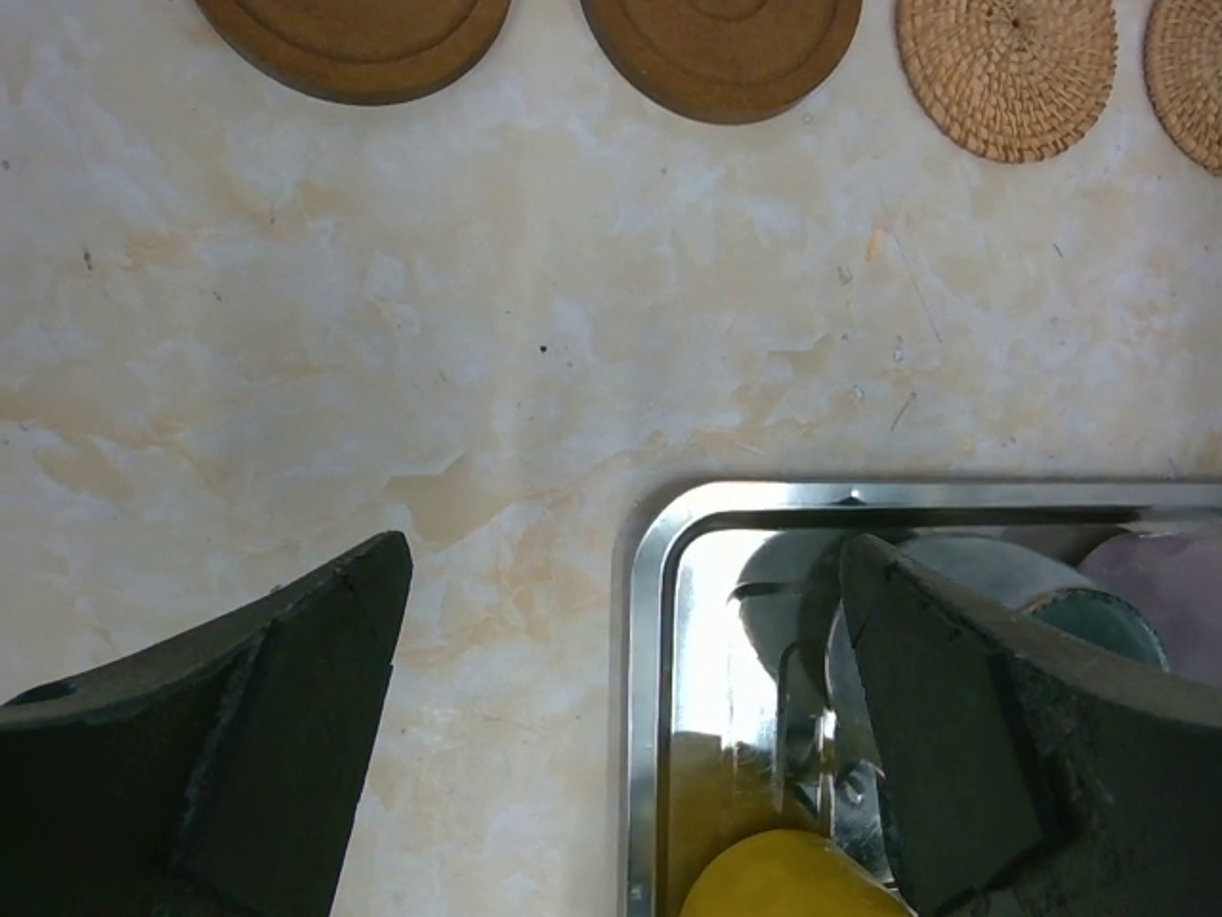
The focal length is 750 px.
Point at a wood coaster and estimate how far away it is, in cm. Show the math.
Location: (722, 62)
Edges: (613, 62), (839, 62)
Apparent size = 839 - 613 = 226 px
True size ≈ 8.7 cm
Distance from the camera = focal length × true size / apparent size = 750 × 8.7 / 226 = 28.9 cm
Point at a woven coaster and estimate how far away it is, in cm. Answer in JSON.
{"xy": [1186, 119], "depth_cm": 32.9}
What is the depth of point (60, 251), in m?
0.229
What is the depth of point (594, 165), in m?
0.269
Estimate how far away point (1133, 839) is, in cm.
6.4
